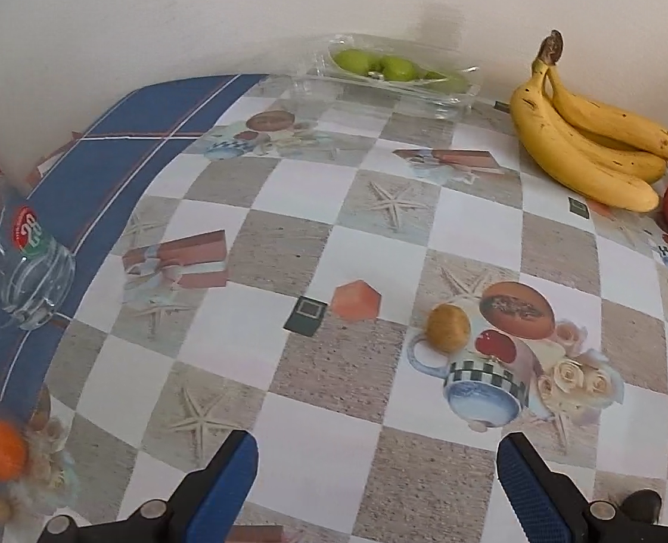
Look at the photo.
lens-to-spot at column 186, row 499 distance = 6 centimeters.
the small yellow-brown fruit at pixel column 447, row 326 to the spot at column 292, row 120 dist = 27 centimeters.
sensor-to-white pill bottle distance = Not visible.
